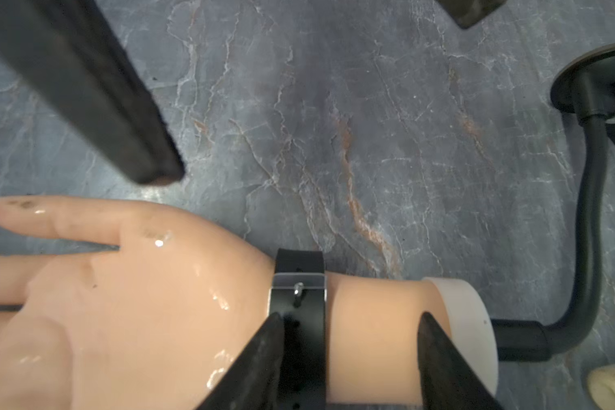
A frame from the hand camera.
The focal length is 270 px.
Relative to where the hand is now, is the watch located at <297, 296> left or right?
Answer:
My answer: left.
